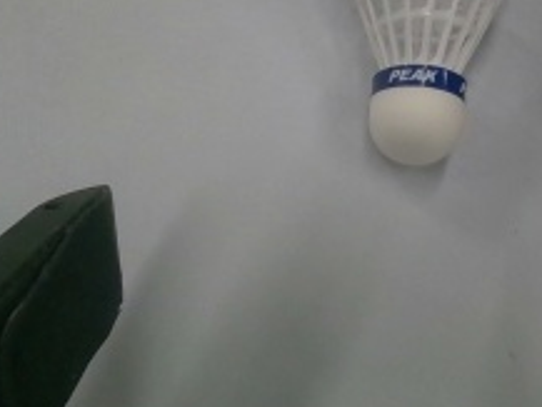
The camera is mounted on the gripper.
excess range of the spot at pixel (510, 235) relative to the spot at pixel (455, 385):
2.0 centimetres
excess range of the spot at pixel (258, 66) relative to the spot at pixel (271, 258):
2.3 centimetres
excess range of the white counter at pixel (16, 41) relative to the spot at pixel (131, 368):
2.7 centimetres
lens-to-shuttlecock at pixel (430, 6) distance:
13.7 centimetres
